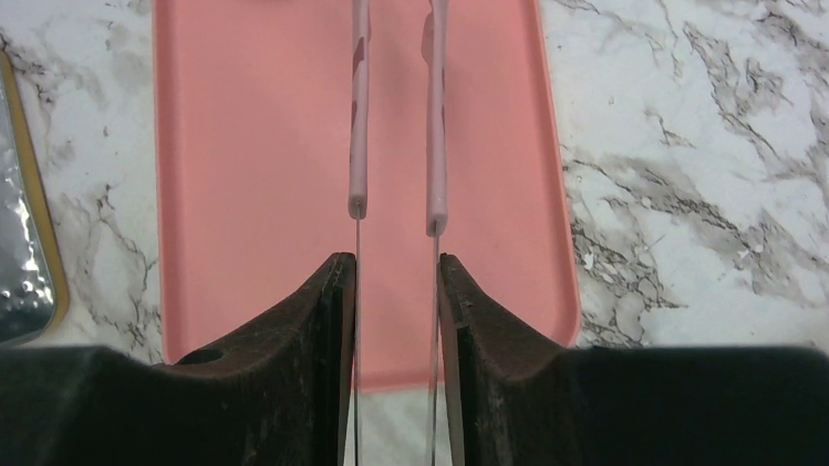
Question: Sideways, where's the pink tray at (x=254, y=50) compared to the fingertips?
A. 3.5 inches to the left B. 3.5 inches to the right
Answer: A. 3.5 inches to the left

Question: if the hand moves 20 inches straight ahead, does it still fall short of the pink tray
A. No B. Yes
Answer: A. No

